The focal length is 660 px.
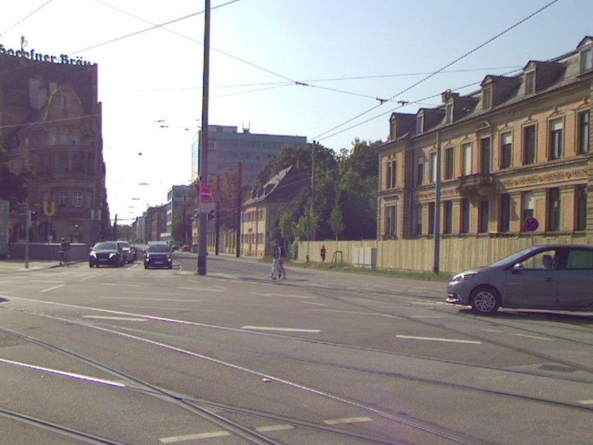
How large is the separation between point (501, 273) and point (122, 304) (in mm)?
8593

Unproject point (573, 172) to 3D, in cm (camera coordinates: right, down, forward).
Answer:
(1625, -279, 4065)

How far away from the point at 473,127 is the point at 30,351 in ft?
155

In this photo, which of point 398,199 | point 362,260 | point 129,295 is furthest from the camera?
point 398,199

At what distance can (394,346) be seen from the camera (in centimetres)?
969

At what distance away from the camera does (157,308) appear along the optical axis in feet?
45.4

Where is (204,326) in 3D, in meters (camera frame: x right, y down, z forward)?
(-1.57, 1.70, 11.09)

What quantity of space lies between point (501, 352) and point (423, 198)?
50.4 meters

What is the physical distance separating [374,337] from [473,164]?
4333 cm

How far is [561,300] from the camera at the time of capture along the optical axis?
1494 cm

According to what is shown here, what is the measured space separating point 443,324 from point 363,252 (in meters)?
32.9

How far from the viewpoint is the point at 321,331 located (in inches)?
432

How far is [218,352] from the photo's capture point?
28.4 ft

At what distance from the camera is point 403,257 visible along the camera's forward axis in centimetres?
4792

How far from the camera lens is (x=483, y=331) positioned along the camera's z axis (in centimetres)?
1175

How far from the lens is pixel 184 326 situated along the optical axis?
36.0 feet

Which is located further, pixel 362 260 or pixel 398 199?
pixel 398 199

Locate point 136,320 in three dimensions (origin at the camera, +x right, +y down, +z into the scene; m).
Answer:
(-2.89, 1.71, 11.74)

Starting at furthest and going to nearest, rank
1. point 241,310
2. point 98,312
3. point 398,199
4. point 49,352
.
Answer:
point 398,199
point 241,310
point 98,312
point 49,352

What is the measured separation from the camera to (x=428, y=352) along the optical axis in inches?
364

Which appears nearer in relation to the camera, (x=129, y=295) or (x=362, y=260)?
(x=129, y=295)

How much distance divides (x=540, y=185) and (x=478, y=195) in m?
7.17

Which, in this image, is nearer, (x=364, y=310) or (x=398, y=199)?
(x=364, y=310)
